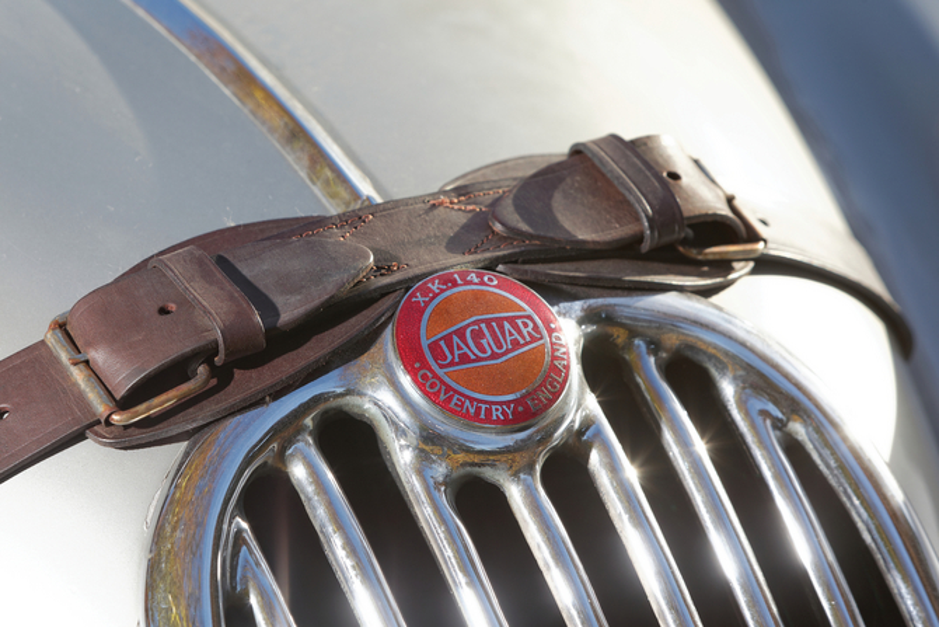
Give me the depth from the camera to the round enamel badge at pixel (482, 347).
Approximately 36.3 cm
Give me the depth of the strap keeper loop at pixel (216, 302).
Approximately 34.7 cm
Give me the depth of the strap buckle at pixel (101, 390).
Approximately 34.0 cm
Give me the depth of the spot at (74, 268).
Approximately 37.6 cm
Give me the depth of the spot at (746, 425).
Approximately 38.5 cm
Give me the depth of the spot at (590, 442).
Approximately 36.6 cm
